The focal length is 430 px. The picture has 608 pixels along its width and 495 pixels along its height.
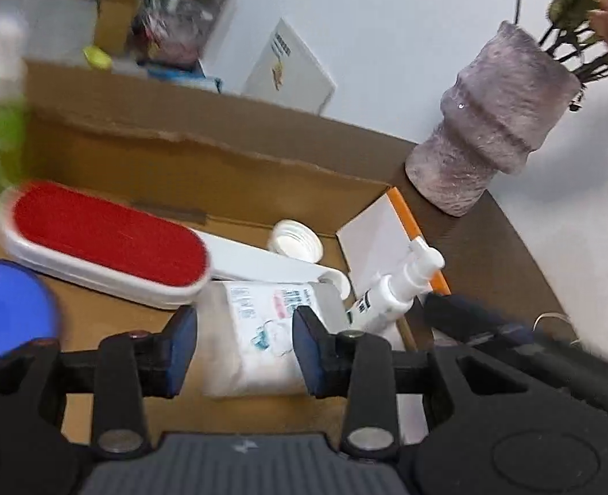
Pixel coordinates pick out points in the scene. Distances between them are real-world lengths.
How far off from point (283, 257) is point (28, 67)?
0.289 metres

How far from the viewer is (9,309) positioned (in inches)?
7.01

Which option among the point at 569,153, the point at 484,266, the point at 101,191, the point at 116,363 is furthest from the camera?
the point at 569,153

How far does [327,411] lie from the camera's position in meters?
0.259

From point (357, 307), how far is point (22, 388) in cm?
23.7

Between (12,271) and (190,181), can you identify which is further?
(190,181)

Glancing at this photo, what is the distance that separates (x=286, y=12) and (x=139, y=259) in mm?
1285

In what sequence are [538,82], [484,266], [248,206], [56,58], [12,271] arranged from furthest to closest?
[56,58] > [484,266] > [538,82] > [248,206] > [12,271]

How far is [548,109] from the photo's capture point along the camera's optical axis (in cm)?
40.8

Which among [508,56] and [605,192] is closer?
[508,56]

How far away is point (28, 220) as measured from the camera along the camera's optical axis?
199 mm

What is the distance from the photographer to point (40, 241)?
7.77 inches

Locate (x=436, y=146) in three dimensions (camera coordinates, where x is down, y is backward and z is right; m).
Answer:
(-0.121, -0.506, 0.166)

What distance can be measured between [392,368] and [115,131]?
214 millimetres

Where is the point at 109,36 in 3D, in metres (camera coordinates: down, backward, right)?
(-0.931, -1.593, -0.843)

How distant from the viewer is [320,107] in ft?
3.574

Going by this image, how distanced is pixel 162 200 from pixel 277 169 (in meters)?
0.083

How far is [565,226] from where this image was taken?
57.8 centimetres

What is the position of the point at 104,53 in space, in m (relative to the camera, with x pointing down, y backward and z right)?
(-0.860, -1.623, -0.874)

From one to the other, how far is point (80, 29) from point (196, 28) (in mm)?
627

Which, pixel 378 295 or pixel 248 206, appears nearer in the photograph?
pixel 378 295

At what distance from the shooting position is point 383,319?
0.895ft

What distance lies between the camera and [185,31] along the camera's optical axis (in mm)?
1705
